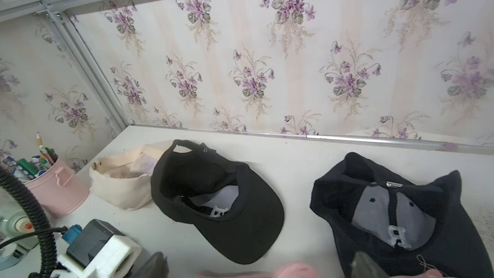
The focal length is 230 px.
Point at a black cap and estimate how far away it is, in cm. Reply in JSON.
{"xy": [210, 192], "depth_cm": 49.9}
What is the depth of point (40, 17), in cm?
62.3
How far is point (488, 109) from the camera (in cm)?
45.6
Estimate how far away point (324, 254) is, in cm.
37.3
